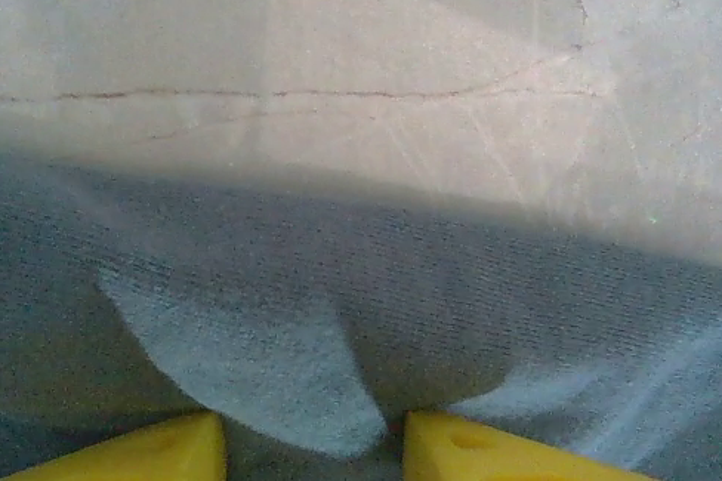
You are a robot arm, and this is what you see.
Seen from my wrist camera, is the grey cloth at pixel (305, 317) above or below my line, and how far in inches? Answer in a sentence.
That's 0.9 inches up, gripper frame.

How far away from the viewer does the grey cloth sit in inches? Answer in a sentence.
It's roughly 3.3 inches from the lens.

